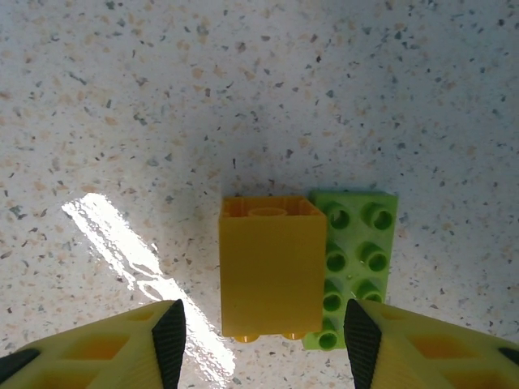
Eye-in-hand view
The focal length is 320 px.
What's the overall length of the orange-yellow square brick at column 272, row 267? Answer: It's about 0.047 m long.
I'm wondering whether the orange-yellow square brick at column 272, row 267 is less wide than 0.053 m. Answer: yes
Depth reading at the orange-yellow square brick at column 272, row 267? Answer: Maybe 0.093 m.
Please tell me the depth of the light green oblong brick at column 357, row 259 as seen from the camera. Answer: It's roughly 0.119 m from the lens.
